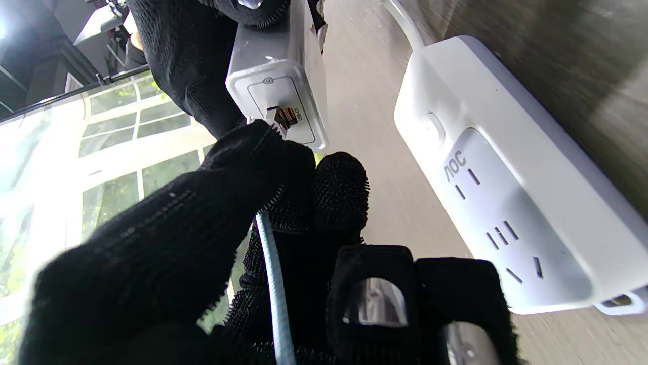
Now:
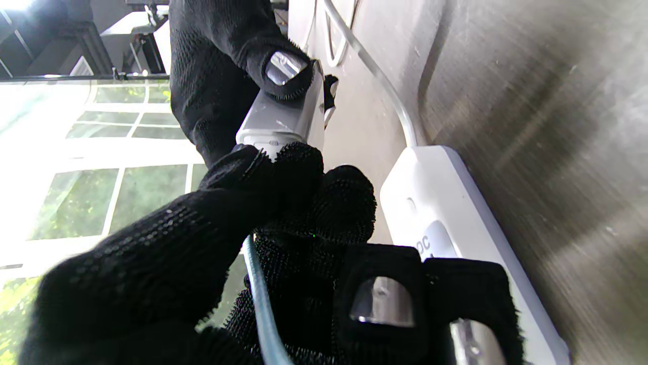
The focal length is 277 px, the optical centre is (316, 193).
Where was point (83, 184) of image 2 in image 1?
[110, 195]
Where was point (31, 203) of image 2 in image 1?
[72, 225]
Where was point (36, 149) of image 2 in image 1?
[57, 174]
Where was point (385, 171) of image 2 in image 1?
[393, 90]
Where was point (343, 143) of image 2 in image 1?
[343, 77]
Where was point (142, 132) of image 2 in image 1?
[144, 130]
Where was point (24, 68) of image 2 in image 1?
[21, 101]
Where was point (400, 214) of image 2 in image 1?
[422, 133]
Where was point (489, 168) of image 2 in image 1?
[524, 43]
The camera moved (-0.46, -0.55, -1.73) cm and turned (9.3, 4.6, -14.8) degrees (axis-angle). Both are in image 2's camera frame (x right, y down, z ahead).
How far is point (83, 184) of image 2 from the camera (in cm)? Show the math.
Same point in image 1: (110, 195)
Lens distortion: small
Corrected for the turn = (110, 195) rotated by (-9.3, -4.6, 14.8) degrees = (75, 182)
Parallax in x = 75 - 83 = -8 px, too small to triangulate
Depth ≈ 72.8 cm
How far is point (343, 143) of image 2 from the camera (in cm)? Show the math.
Same point in image 1: (343, 77)
Lens distortion: small
Corrected for the turn = (343, 77) rotated by (-9.3, -4.6, 14.8) degrees = (342, 134)
Parallax in y = 134 - 143 = -9 px, too small to triangulate
Depth ≈ 33.0 cm
